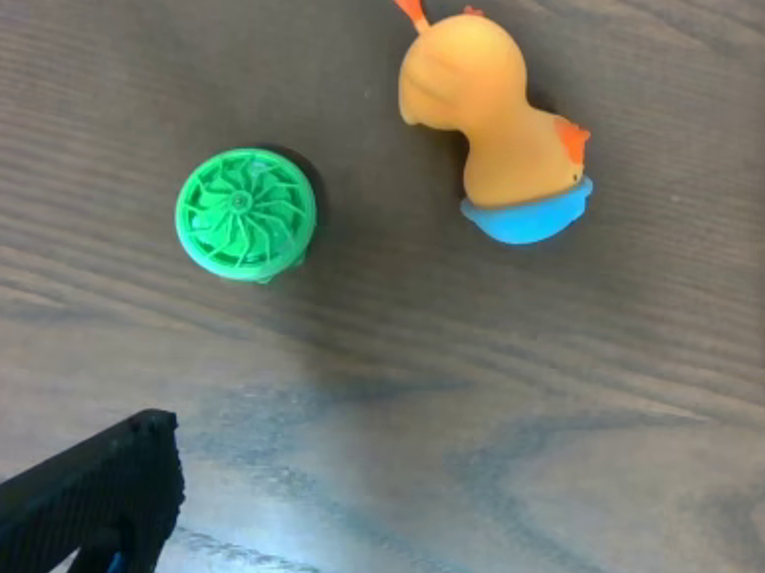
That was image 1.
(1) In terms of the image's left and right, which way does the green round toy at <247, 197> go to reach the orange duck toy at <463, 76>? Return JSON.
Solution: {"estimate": "right"}
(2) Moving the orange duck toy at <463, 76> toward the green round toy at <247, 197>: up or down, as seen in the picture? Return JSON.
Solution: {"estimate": "down"}
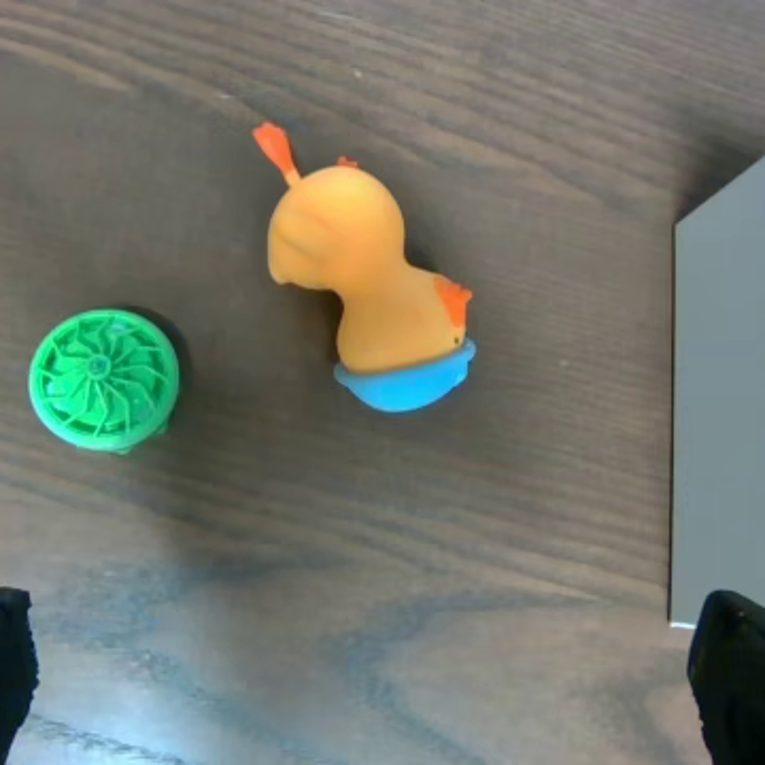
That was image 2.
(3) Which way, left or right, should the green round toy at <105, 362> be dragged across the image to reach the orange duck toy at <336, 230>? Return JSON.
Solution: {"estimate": "right"}
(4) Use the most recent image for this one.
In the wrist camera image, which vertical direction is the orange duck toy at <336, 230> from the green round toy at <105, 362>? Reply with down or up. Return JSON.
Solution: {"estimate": "up"}
